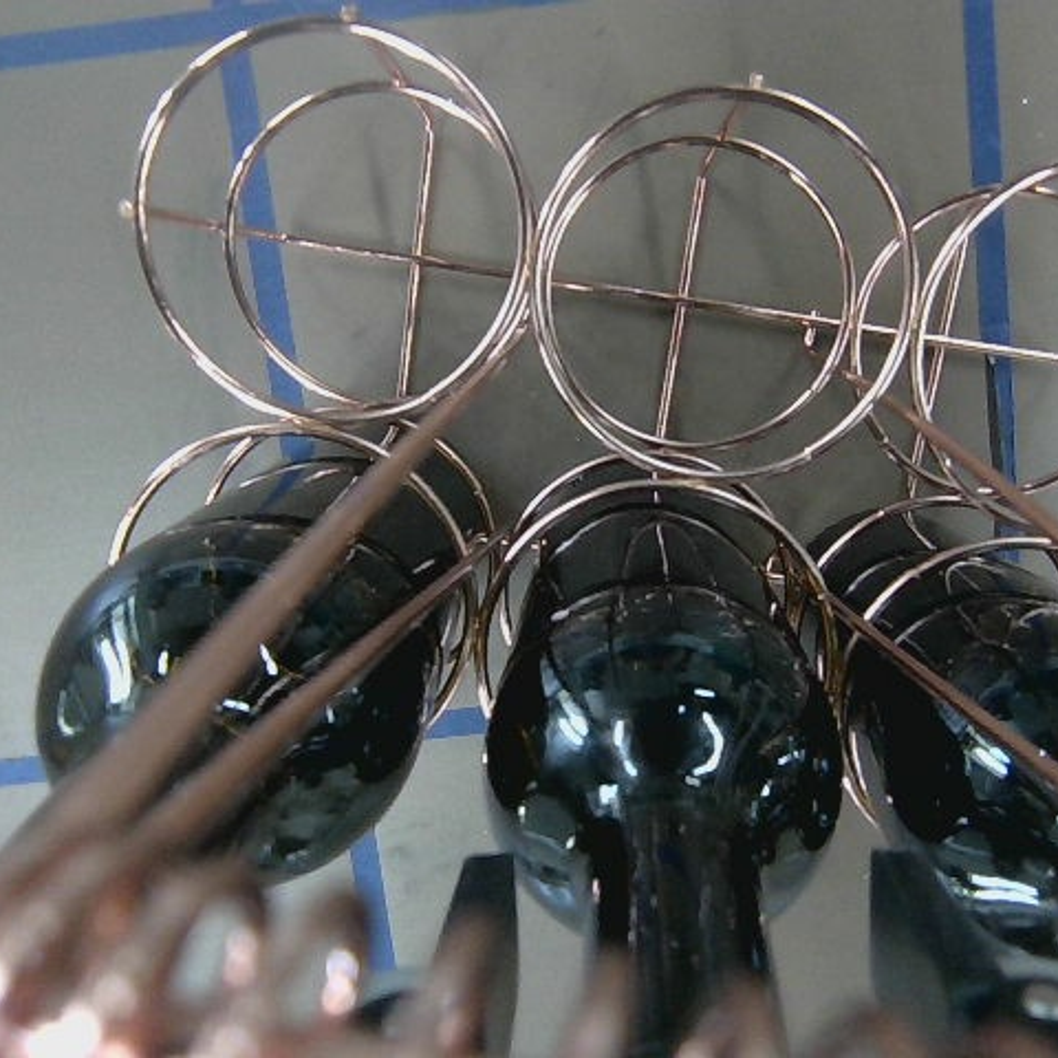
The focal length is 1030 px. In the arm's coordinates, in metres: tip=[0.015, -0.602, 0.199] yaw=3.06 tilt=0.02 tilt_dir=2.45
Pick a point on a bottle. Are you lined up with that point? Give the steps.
Bottle: pixel (666, 739)
Where the gripper would land: (641, 624)
Error right in the image ≈ -0.003 m
Error up in the image ≈ 0.020 m (as if seen from straight overhead; perspective puts the point's pixel below the landing spot)
Image right, in the arm's axes = (cos(yaw), sin(yaw)) = (cos(3.06), sin(3.06)) = (-0.997, 0.082)
Image up, in the arm's axes = (-sin(yaw), cos(yaw)) = (-0.082, -0.997)
Move = error right × image right + error up × image up = -0.003 × (-0.997, 0.082) + 0.020 × (-0.082, -0.997) = (0.001, -0.020) m
Goal = tip + move = (0.015, -0.602) + (0.001, -0.020) = (0.016, -0.622) m
Distance to move = √(0.001² + (-0.020)²) = 0.02002 m
Lined up (within 0.02 m)? 0.02002 ≥ 0.02, so no
